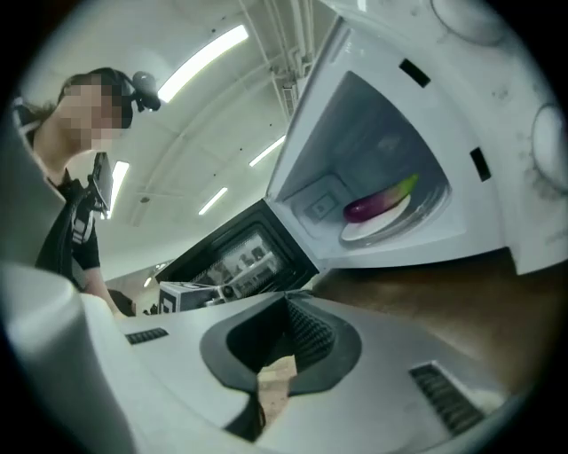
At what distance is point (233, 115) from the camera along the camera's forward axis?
227.2cm

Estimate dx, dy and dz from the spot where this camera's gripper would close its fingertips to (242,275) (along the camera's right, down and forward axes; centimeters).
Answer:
(-9.1, 6.7, 19.1)

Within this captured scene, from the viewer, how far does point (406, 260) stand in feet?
0.423

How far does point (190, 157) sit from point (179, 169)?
39.9 cm

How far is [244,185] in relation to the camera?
4.527 m

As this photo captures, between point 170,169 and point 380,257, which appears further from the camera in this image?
point 170,169

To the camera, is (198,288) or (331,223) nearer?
(198,288)

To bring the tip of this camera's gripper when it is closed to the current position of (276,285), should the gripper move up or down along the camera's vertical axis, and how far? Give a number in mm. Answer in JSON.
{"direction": "down", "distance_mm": 93}

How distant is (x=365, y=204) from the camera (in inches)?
9.35

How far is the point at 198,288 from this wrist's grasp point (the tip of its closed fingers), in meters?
0.110

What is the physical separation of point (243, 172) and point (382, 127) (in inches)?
175.07

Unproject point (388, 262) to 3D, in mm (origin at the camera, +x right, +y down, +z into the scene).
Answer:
(144, 54, 155)

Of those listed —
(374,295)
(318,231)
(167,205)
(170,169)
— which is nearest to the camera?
(374,295)

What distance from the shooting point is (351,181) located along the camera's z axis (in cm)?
40.0

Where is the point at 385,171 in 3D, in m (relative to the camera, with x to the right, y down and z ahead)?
(0.275, -0.144, 0.300)

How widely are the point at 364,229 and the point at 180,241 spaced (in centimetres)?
520.0

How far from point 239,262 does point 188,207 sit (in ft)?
15.243

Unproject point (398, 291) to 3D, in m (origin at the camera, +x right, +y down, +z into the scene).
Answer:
(0.144, 0.084, 0.127)

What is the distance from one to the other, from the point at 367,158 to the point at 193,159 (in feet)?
11.449

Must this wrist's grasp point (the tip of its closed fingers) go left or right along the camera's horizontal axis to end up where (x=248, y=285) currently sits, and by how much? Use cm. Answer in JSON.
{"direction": "left", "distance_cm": 7.8}

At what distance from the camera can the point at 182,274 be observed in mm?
257

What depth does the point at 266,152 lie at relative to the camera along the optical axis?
10.969 feet

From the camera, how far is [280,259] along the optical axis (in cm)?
31.8

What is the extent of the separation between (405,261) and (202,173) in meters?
4.034

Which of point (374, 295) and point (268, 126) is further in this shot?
point (268, 126)

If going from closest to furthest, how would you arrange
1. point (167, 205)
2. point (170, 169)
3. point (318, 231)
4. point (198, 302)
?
point (198, 302) → point (318, 231) → point (170, 169) → point (167, 205)

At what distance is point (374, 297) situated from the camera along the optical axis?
154mm
